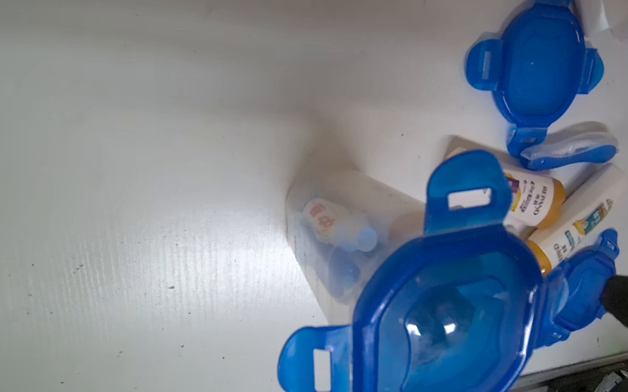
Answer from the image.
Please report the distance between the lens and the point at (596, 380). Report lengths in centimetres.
41.2 cm.
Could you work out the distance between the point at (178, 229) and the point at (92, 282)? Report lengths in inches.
2.3 in.
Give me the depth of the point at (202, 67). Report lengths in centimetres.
21.6 cm.
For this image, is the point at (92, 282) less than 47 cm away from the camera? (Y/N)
Y.
